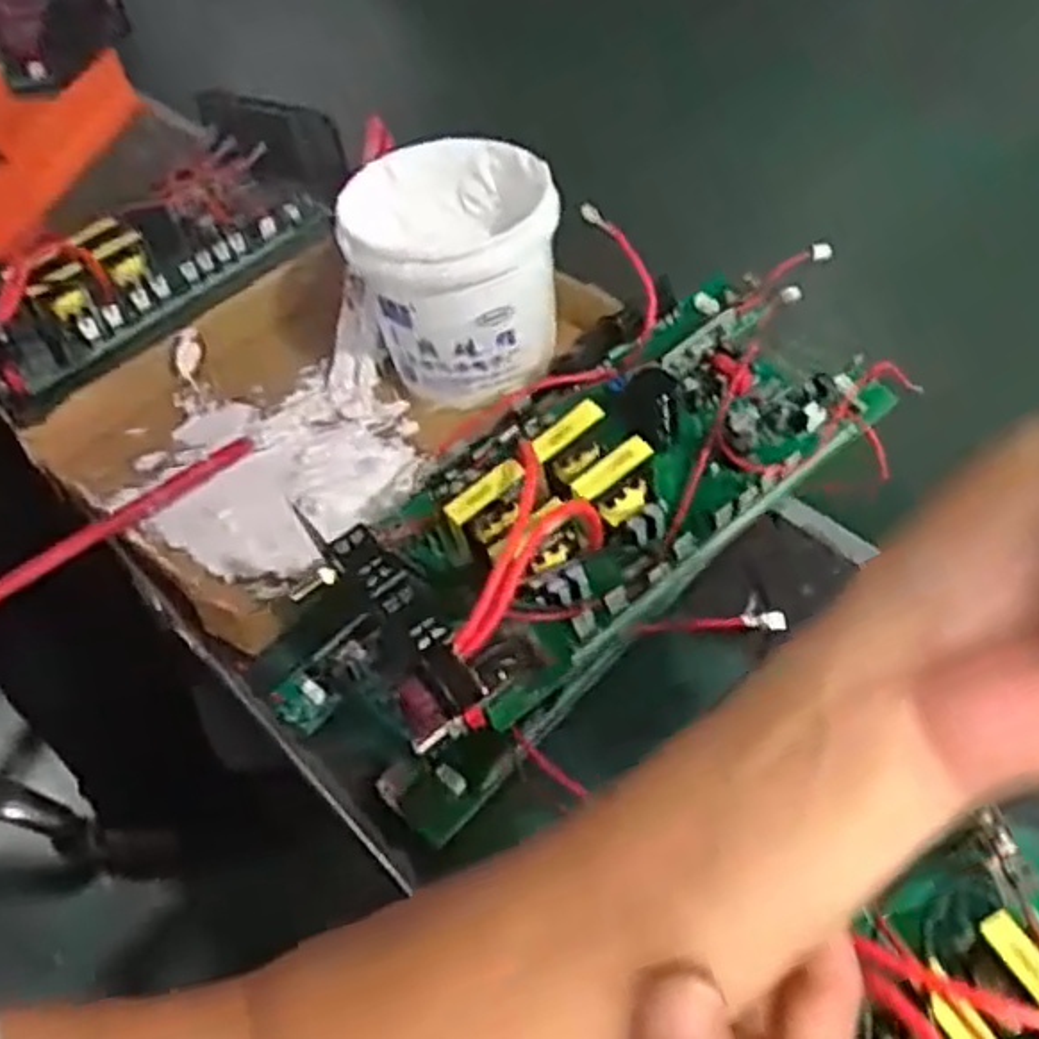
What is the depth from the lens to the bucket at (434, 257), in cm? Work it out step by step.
Edges: (448, 136), (446, 407)
Actual size across the view ≈ 16.5 cm
Size in pixels = √((448 − 446)² + (407 − 136)²) = 271 px
Focal length ≈ 1050 px
Depth = focal length × actual size ÷ size in pixels = 1050 × 16.5 ÷ 271 = 63.9 cm
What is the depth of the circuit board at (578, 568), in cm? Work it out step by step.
Edges: (301, 734), (764, 283)
Actual size across the view ≈ 31.2 cm
Size in pixels = √((764 − 301)² + (734 − 283)²) = 646 px
Depth = focal length × actual size ÷ size in pixels = 1050 × 31.2 ÷ 646 = 50.7 cm
